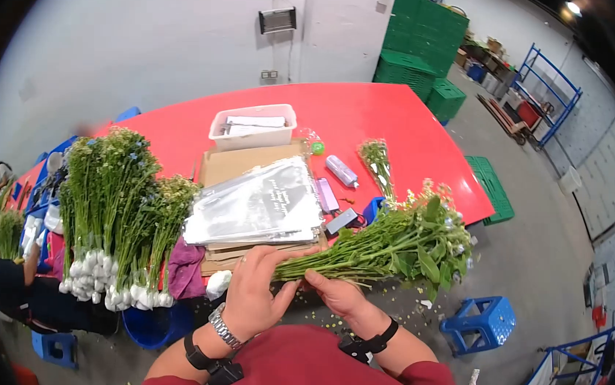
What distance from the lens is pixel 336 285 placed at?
0.343 meters

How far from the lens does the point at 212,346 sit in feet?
0.814

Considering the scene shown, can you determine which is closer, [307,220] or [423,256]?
[423,256]

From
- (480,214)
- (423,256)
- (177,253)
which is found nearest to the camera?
(423,256)

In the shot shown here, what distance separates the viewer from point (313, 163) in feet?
3.436

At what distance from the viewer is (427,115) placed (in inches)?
62.27

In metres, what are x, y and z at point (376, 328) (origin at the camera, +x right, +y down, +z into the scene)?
(0.121, 0.239, 0.331)

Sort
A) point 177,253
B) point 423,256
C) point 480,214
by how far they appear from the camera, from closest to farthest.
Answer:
point 423,256 < point 177,253 < point 480,214

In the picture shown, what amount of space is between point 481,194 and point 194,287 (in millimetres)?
1828

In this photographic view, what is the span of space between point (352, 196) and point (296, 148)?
32.8cm

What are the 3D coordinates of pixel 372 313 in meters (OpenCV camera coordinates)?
(0.113, 0.209, 0.339)

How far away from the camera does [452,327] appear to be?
48.30 inches

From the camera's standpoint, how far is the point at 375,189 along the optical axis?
100.3 centimetres

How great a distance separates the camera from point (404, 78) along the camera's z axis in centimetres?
212.5

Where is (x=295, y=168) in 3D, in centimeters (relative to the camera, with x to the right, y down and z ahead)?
(-4.6, -9.6, 89.1)

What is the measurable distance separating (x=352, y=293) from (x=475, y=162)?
6.289 ft

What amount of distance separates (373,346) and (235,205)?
2.111 ft

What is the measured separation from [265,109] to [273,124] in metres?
0.118

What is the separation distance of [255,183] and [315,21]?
71.54 inches

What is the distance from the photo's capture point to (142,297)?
23.58 inches

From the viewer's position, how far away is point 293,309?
139.2 centimetres

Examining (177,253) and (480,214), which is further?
(480,214)
